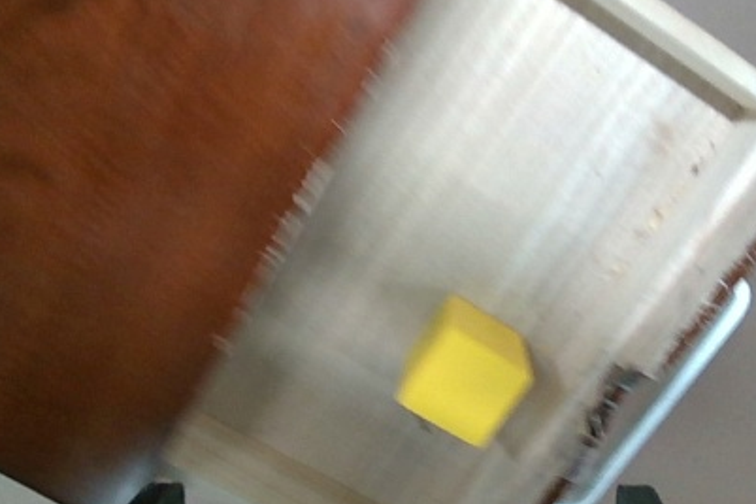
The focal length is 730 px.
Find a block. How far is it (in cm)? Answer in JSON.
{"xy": [466, 380], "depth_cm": 35.9}
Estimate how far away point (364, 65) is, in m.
0.278
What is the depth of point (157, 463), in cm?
33.0
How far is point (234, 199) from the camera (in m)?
0.294
